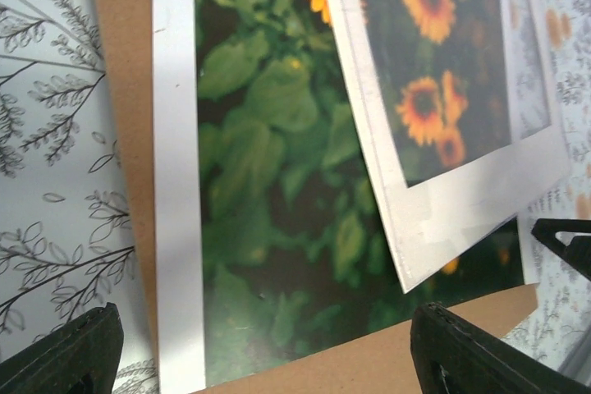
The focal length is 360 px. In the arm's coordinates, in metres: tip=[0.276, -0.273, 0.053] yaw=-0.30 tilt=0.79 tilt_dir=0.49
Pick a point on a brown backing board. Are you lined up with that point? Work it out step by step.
Brown backing board: at (366, 365)
Where the gripper would land, going straight down: (202, 301)
Error right in the image ~ 0.088 m
Error up in the image ~ -0.042 m
Image right, in the arm's axes = (cos(yaw), sin(yaw)) = (cos(-0.30), sin(-0.30)) = (0.955, -0.296)
Image up, in the arm's axes = (-sin(yaw), cos(yaw)) = (0.296, 0.955)
Move = error right * image right + error up * image up = 0.088 * (0.955, -0.296) + (-0.042) * (0.296, 0.955) = (0.072, -0.066) m
Goal = tip + move = (0.276, -0.273) + (0.072, -0.066) = (0.348, -0.339) m
Distance to move = sqrt(0.072**2 + (-0.066)**2) = 0.098 m
Lined up (within 0.02 m)? 0.098 >= 0.02, so no
